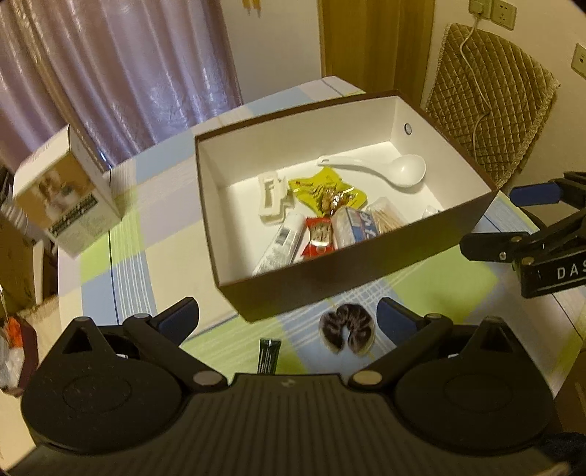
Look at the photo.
Sliding the white spoon located at (399, 169) straight sideways out of the frame, which way is the longer trip, right or left?
(A) left
(B) right

A

After a left-right flip of the image, is the quilted chair located at (490, 99) to the left or right of the white spoon located at (399, 169)?
(A) left
(B) right

A

